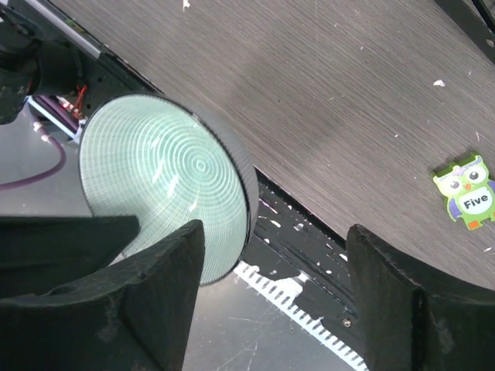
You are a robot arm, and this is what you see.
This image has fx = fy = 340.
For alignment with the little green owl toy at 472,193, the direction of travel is right.
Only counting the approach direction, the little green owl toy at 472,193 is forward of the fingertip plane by 0.12 m.
